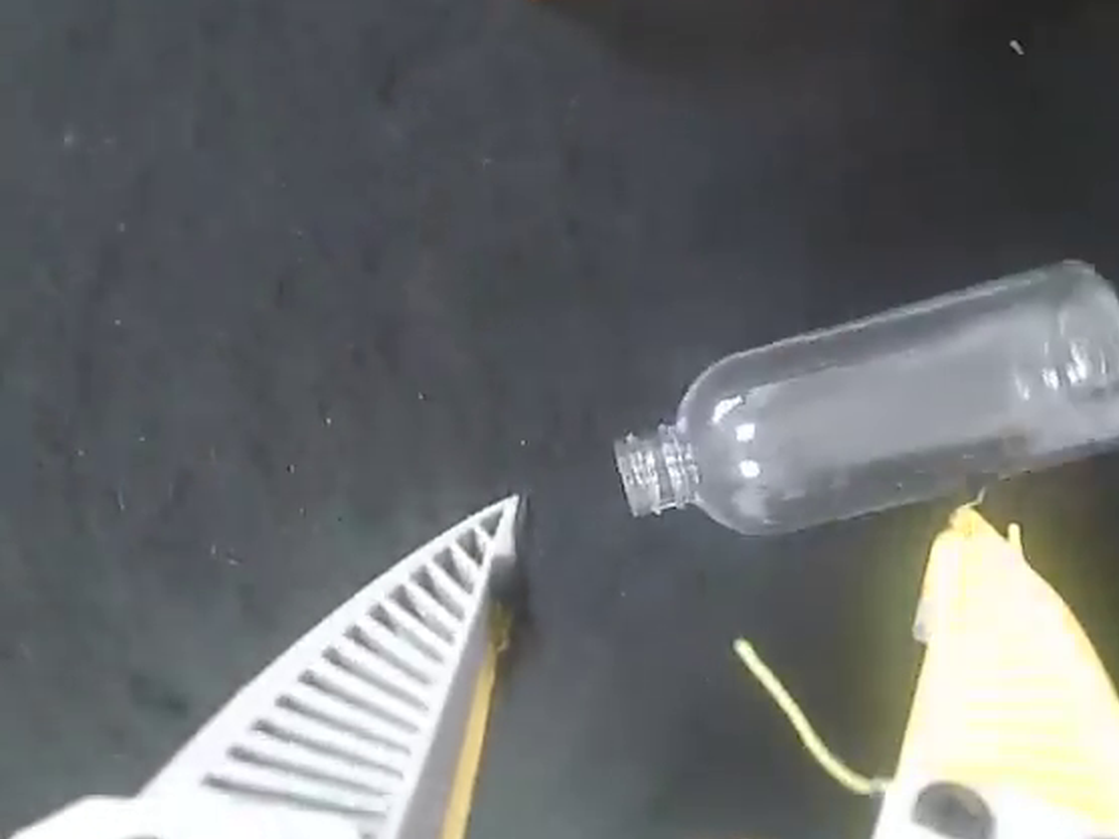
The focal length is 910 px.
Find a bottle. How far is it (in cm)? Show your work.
Location: (1009, 377)
Edges: (855, 322), (905, 502)
Size in pixels = sqrt((905 - 855)^2 + (502 - 322)^2) = 187 px
Physical size ≈ 4.4 cm
Distance = focal length * physical size / size in pixels = 910 * 4.4 / 187 = 21.4 cm
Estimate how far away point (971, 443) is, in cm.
20.1
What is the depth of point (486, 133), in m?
0.234
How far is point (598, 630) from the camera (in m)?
0.241
